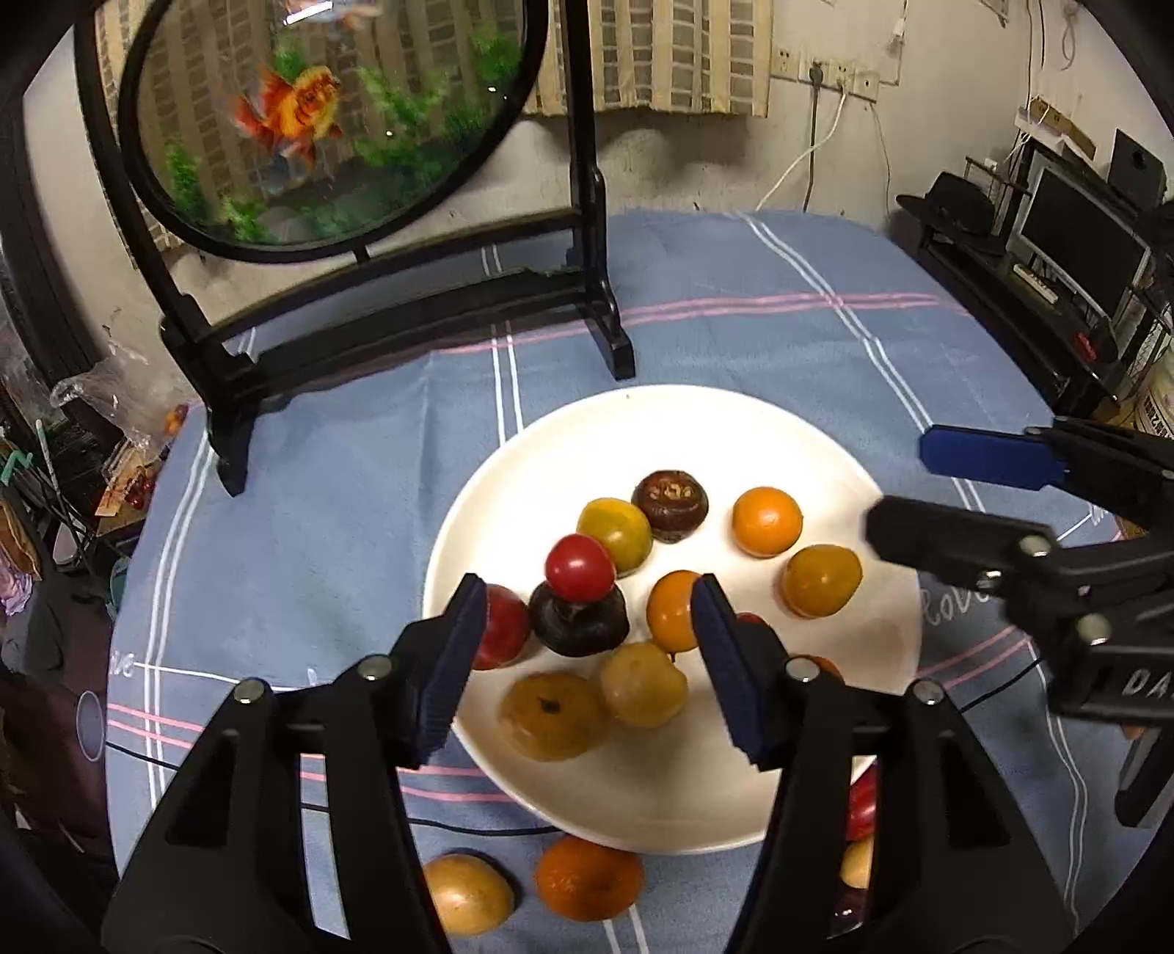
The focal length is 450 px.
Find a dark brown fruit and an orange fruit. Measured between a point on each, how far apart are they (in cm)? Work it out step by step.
Dark brown fruit: at (674, 505), depth: about 23.4 cm
Orange fruit: at (768, 521), depth: about 21.4 cm
Difference in the image plane: about 4.6 cm
Depth difference = 23.4 - 21.4 = 2.0 cm
Straight-line distance = sqrt(difference in the image plane^2 + depth difference^2) = sqrt(4.6^2 + 2.0^2) = 5.0 cm
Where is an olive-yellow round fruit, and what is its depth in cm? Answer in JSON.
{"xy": [646, 690], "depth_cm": 17.0}
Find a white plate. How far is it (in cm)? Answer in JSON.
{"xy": [674, 789], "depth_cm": 16.2}
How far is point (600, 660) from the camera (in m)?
0.20
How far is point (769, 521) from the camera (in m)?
0.21
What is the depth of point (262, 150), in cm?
17.9
